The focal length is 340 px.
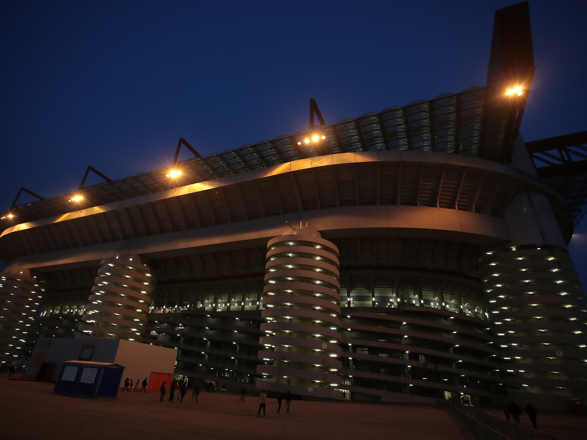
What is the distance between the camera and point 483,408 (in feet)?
130

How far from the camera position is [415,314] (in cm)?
4814

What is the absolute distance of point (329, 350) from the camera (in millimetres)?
37484

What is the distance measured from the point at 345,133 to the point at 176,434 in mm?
37839

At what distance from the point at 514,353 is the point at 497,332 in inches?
114

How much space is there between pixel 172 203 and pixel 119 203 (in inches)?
434

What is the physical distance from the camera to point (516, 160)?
49.8m

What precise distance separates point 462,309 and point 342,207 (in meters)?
25.8

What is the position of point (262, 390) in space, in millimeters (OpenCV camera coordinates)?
(-3441, 18591, 36890)

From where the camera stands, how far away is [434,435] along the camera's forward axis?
14.3 m

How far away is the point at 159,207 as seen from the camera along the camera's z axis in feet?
178

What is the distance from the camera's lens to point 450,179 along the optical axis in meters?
43.9

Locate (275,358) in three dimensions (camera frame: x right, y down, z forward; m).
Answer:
(-1.94, 14.74, 35.95)

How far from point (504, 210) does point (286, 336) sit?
3368 cm

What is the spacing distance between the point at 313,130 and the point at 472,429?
3288 centimetres

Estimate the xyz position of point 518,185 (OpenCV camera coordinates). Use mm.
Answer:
(29717, -4582, 45671)

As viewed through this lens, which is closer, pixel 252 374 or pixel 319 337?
pixel 319 337

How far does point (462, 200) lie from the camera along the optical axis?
4547 cm

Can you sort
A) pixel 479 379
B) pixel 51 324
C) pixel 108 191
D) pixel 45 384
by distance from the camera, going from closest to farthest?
pixel 45 384 < pixel 479 379 < pixel 108 191 < pixel 51 324

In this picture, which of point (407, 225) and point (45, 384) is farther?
point (407, 225)

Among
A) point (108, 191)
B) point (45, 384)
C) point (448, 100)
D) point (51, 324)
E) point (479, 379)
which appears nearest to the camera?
point (45, 384)

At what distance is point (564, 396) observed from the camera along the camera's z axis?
1411 inches

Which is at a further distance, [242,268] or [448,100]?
[242,268]
